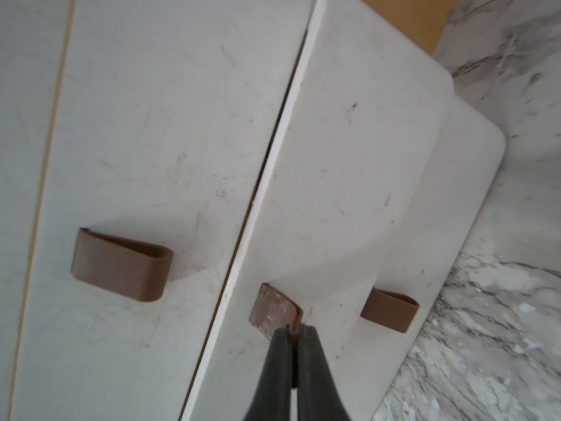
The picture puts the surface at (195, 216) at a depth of 109 mm.
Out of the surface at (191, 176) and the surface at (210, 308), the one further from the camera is the surface at (210, 308).
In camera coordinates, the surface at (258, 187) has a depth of 111 mm.
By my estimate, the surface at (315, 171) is 106 mm from the camera.
